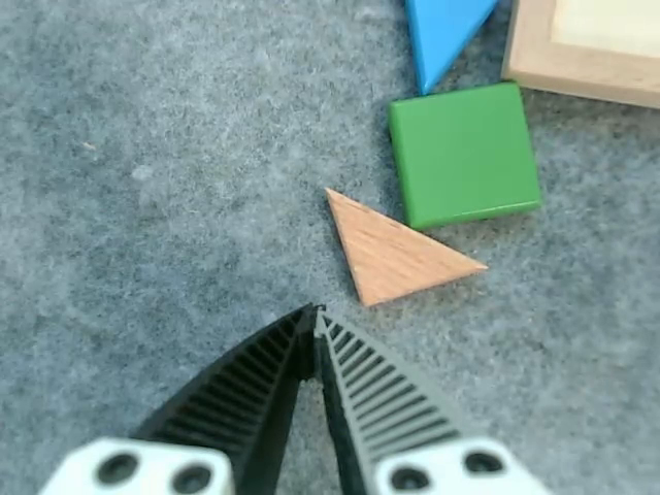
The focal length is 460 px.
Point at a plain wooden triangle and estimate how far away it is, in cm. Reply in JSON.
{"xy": [397, 253], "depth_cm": 12.6}
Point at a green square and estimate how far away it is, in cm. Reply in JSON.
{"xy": [464, 154], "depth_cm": 12.6}
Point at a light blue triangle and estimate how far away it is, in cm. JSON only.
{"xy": [443, 31], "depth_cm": 12.9}
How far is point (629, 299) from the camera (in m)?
0.129
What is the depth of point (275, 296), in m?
0.136
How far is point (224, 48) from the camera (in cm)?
14.1
